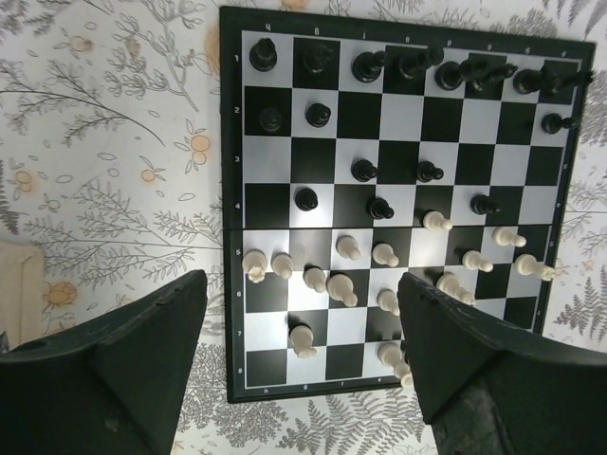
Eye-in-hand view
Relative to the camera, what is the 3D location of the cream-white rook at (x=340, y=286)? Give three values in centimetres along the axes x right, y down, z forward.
[2.6, 4.1, 27.3]
